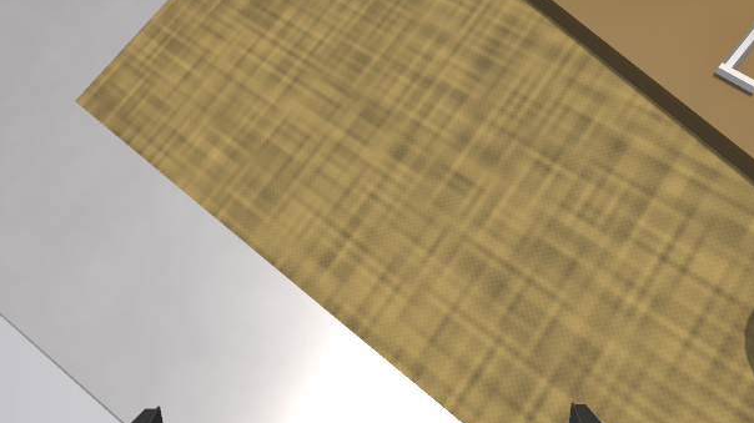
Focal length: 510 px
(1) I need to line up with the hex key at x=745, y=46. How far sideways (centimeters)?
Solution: 16 cm to the right
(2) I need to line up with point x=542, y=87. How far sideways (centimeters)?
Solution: 8 cm to the right
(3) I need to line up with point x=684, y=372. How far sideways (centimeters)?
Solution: 12 cm to the right
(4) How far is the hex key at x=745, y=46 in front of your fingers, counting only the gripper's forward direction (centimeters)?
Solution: About 14 cm
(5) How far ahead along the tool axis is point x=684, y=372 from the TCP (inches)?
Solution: About 3 in
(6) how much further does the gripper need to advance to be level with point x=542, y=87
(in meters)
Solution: About 0.15 m
